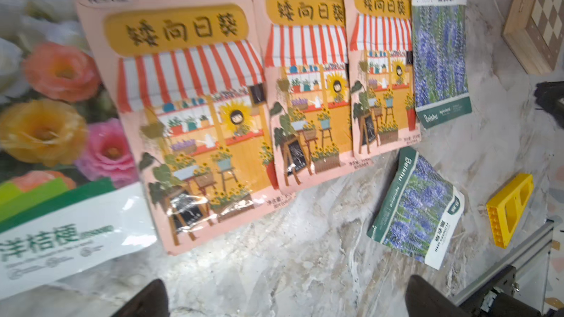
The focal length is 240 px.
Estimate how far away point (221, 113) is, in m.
0.18
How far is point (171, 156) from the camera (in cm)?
16.5
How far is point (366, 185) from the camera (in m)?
0.26
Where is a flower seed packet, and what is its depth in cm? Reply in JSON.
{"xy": [423, 207], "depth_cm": 31.0}
